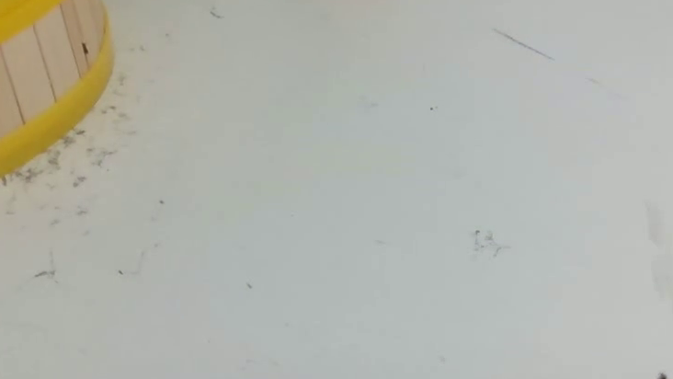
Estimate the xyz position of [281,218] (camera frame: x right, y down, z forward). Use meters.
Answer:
(-0.022, 0.012, 0.331)

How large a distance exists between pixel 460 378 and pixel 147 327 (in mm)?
109

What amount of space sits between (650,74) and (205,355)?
0.851ft

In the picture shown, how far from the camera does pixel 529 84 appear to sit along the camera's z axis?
40.3 centimetres

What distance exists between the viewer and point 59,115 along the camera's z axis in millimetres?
373

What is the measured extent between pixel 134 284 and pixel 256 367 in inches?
2.44

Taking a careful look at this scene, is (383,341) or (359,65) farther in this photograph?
(359,65)

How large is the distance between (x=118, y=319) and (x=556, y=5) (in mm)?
299

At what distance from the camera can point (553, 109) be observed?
38.5 centimetres

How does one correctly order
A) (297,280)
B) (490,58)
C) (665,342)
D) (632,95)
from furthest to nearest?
(490,58)
(632,95)
(297,280)
(665,342)

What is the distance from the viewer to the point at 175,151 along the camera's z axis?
369 mm

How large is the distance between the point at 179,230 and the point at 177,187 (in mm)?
27

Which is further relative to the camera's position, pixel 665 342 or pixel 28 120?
pixel 28 120

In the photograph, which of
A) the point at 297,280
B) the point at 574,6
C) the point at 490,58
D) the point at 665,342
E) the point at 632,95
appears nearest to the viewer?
the point at 665,342

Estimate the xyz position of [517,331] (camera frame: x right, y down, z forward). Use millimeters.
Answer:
(62, 49, 281)

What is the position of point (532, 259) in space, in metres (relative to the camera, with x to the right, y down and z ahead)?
(0.073, 0.026, 0.308)

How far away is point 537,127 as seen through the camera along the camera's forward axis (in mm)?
375

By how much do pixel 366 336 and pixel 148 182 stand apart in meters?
0.124

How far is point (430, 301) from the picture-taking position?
0.294 meters

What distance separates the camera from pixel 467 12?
0.460 meters

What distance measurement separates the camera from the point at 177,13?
1.534 ft

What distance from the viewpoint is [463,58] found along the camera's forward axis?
0.423 m

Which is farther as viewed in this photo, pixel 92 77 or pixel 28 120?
pixel 92 77
